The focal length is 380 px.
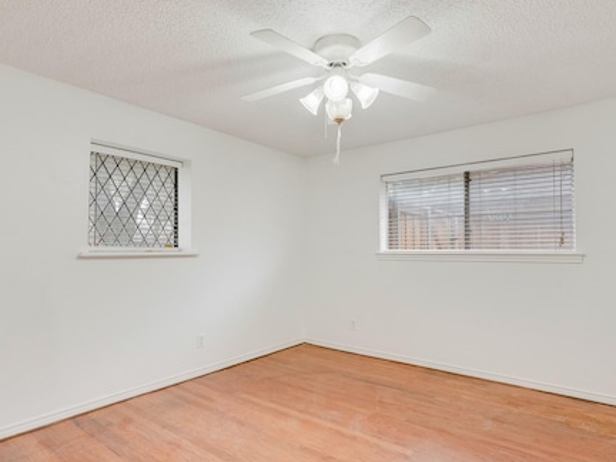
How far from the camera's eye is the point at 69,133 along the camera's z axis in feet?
8.65

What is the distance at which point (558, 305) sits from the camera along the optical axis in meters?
2.90

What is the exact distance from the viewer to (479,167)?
3402mm

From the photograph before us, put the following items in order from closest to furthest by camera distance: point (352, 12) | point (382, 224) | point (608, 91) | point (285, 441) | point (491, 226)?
point (352, 12), point (285, 441), point (608, 91), point (491, 226), point (382, 224)

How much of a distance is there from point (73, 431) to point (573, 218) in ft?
12.6

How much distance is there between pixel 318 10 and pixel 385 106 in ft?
4.27

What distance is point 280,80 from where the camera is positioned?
2.56 m

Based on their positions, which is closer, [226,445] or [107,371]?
[226,445]

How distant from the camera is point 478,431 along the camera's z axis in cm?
226

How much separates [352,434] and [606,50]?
2.63m

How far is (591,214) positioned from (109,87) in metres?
3.59

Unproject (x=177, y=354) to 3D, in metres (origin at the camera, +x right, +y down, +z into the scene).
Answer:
(-1.12, 1.07, 3.19)

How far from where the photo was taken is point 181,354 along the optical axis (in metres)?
3.22

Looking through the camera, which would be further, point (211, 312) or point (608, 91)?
point (211, 312)

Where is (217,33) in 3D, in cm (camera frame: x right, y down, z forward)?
(-46, -100, 202)

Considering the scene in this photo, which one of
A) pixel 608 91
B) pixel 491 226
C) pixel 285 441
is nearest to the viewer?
pixel 285 441

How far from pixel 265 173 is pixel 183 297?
1.60 metres

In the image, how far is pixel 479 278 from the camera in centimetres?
330

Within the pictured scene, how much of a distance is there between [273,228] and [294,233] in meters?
0.36

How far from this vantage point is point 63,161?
8.52ft

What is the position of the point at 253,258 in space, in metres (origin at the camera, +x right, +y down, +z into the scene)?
(-0.57, 0.30, 3.92)

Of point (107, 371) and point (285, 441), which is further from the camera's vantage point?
point (107, 371)

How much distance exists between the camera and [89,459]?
1.98 metres
